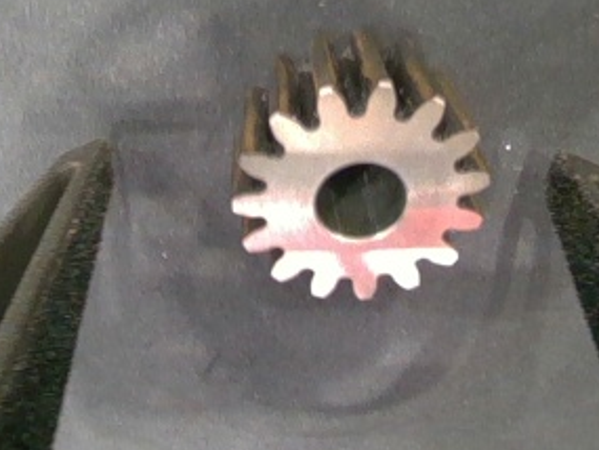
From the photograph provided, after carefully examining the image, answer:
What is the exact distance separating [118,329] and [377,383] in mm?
67

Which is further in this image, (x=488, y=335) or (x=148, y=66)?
(x=488, y=335)

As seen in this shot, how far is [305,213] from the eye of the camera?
0.115 m

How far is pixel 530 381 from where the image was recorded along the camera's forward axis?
18.2 centimetres

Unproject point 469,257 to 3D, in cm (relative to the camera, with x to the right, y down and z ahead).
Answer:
(3.8, 0.7, 15.6)

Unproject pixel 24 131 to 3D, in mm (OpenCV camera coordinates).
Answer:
(-54, -18, 131)

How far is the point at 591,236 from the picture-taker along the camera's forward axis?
0.368 ft

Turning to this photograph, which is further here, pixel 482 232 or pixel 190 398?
pixel 190 398

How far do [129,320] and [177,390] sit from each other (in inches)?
1.03

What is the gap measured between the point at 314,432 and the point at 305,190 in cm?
9.8

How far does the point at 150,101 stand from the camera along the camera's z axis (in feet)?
0.424

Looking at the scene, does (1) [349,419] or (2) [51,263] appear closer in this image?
(2) [51,263]

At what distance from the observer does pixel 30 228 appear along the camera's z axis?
3.89 inches

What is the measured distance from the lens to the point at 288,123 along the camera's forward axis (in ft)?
0.348

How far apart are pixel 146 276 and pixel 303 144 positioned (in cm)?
6.3

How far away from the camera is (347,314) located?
164mm

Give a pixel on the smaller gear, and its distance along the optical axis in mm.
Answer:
(362,198), 121 mm

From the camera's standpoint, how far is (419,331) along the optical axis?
0.169m
